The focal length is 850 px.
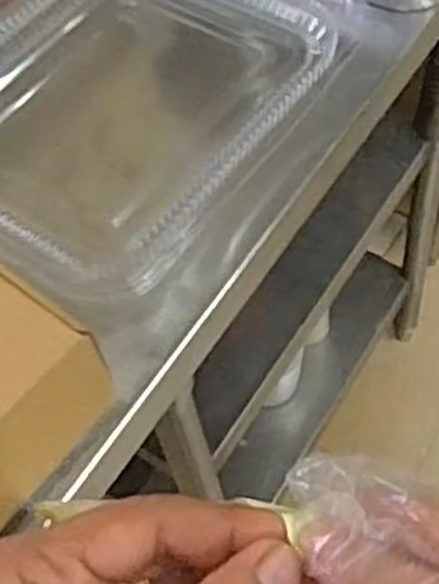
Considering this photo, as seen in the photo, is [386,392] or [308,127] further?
[386,392]

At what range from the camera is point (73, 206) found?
62.7cm

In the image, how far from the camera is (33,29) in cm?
67.6

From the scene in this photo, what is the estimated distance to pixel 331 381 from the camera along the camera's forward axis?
130.4 centimetres

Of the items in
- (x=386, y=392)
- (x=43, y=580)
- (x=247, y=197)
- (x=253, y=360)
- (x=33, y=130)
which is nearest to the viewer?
(x=43, y=580)

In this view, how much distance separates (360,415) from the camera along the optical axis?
1.38 metres

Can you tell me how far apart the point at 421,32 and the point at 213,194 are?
9.11 inches

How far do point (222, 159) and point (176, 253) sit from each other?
77mm

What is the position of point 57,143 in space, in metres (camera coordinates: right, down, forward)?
(-0.120, -0.112, 0.644)

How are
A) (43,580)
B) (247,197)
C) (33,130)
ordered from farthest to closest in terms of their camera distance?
(33,130), (247,197), (43,580)

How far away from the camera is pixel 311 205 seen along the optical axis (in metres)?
0.60

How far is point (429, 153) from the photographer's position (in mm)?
1041

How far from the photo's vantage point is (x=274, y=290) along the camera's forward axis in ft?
2.94

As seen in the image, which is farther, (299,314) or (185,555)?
(299,314)

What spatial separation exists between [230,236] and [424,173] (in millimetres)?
622

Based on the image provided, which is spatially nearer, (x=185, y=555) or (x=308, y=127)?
(x=185, y=555)

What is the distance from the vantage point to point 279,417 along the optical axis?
1272mm

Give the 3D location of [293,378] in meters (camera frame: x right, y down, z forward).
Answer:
(0.105, 0.121, 1.208)

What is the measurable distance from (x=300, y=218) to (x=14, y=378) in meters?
0.25

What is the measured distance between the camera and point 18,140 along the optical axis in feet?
2.11

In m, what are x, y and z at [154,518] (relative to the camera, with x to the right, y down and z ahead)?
(-0.016, 0.058, 0.227)

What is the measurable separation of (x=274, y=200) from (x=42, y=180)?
176 mm

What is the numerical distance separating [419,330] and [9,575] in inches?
54.41
